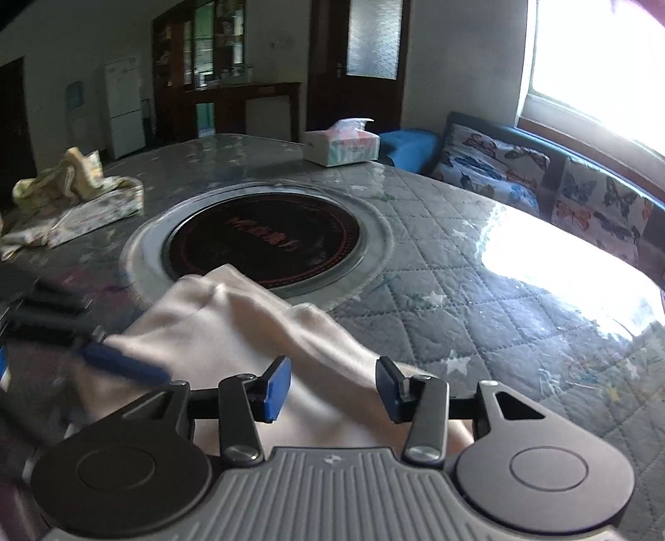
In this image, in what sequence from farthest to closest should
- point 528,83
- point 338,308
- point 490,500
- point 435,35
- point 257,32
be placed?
point 257,32
point 528,83
point 435,35
point 338,308
point 490,500

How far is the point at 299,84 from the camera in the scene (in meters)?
2.160

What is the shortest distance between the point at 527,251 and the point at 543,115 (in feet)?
7.486

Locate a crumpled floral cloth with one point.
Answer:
[71,196]

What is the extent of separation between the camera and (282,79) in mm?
2219

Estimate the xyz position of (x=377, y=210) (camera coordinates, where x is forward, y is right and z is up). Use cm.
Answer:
(40.4, 6.0, 10.5)

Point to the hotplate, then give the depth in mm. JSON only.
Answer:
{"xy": [266, 241], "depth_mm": 337}

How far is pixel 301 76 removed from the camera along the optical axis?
211.9cm

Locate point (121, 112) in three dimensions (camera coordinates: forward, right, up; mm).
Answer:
(2875, -2785, 2322)

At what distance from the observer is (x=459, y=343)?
0.227 meters

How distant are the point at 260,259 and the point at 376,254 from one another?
12.0 cm

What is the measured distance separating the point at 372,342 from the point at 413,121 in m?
2.060

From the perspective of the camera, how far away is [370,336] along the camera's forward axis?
23.0cm

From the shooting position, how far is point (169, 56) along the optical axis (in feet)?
9.558

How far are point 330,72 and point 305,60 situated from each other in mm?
252

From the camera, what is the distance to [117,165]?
0.626m

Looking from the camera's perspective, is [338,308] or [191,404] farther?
[338,308]

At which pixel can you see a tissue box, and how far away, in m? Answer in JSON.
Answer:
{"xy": [341, 146], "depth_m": 0.521}

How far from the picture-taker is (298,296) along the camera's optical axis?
26.6 centimetres

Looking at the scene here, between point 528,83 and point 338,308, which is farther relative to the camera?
point 528,83
